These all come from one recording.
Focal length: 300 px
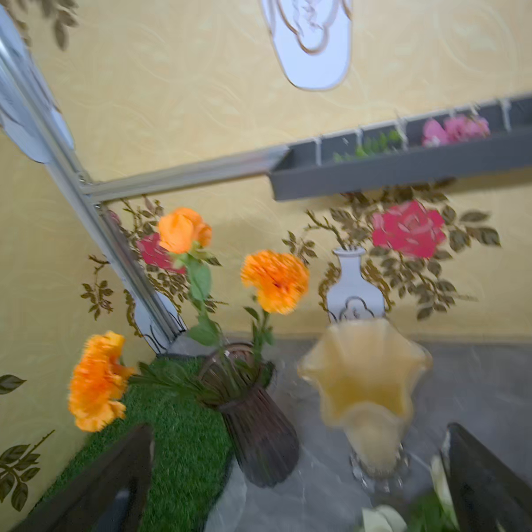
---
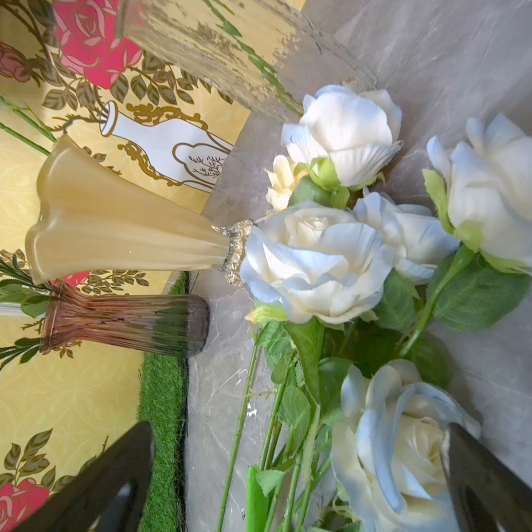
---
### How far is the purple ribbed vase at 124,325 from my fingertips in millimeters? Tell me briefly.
Measured at the fingertips, my distance to the purple ribbed vase at 124,325 is 434 mm.

